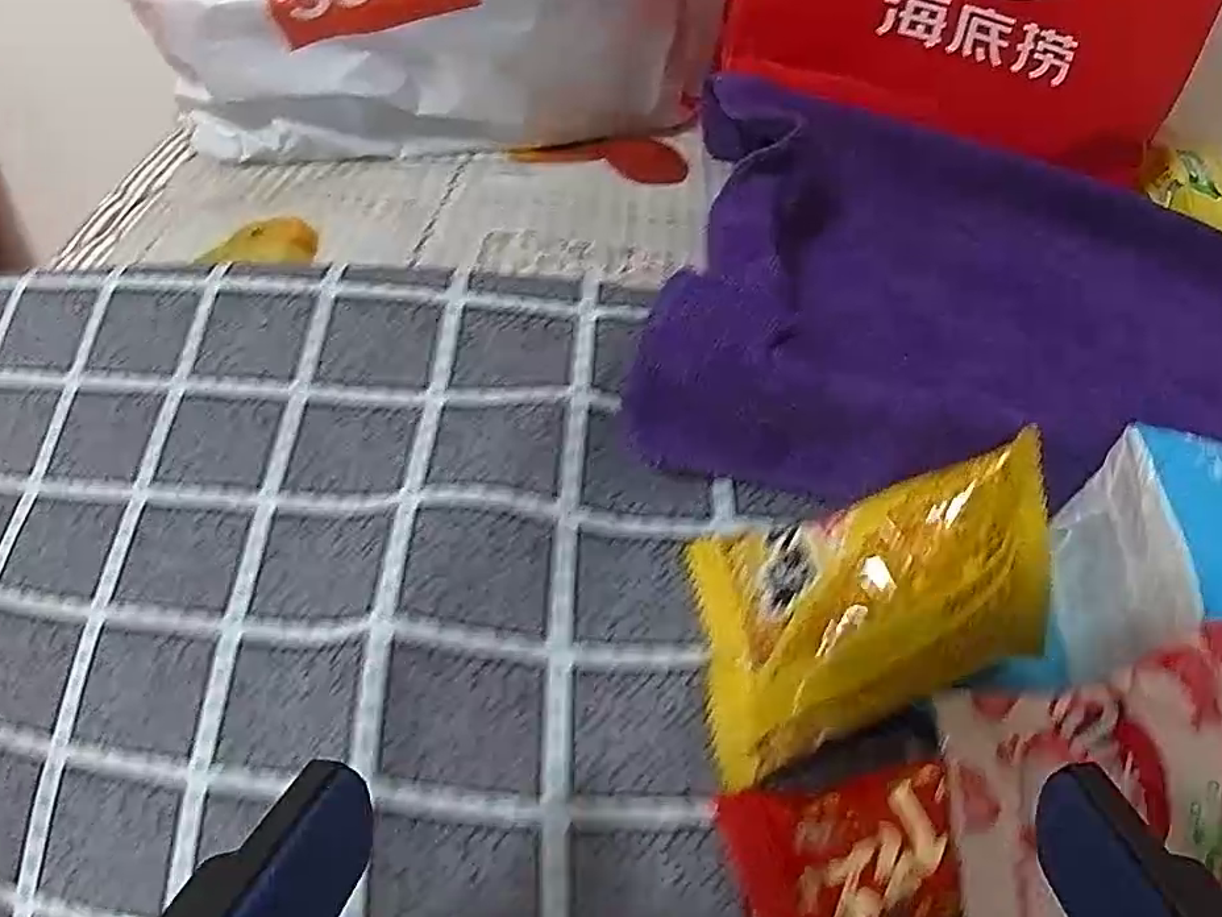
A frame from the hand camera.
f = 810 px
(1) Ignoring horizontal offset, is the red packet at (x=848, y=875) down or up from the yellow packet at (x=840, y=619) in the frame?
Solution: down
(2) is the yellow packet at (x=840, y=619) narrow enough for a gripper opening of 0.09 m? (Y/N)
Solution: Y
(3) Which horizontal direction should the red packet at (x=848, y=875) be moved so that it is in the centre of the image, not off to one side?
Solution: left
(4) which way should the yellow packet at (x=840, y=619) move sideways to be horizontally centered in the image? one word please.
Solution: left
